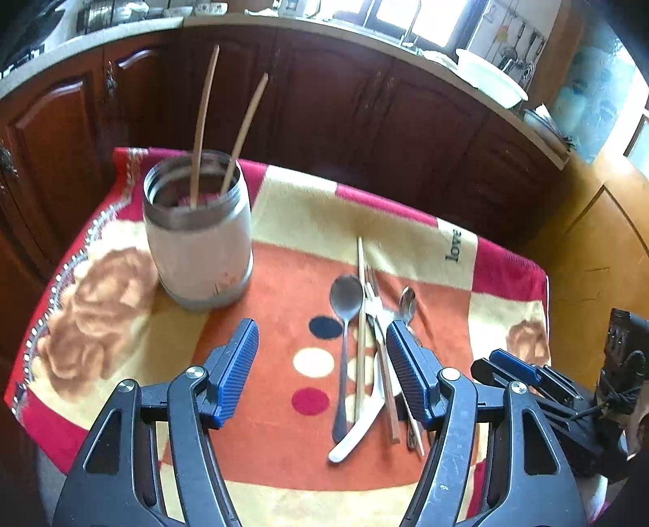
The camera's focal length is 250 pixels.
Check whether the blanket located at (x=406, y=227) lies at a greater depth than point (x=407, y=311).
yep
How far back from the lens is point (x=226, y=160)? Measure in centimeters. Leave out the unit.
18.6
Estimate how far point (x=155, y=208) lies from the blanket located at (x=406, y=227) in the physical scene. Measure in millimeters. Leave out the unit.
302
